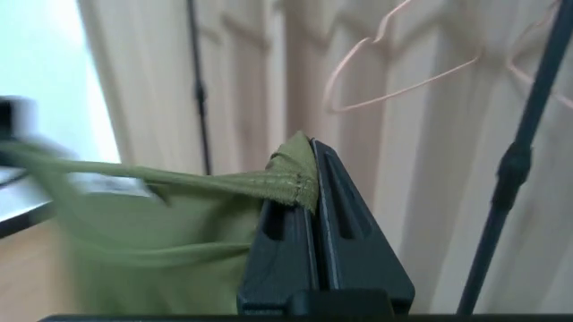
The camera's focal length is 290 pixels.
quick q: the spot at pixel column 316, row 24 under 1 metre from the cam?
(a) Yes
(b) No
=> (a)
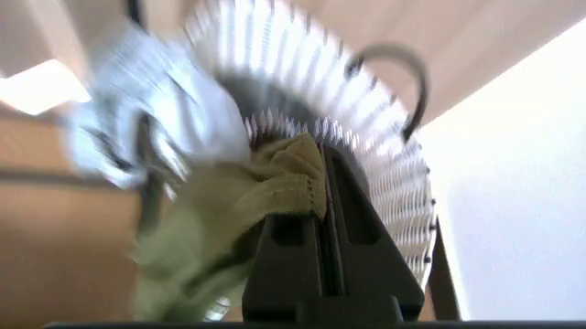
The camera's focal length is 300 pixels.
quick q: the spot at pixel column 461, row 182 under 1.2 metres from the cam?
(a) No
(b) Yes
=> (b)
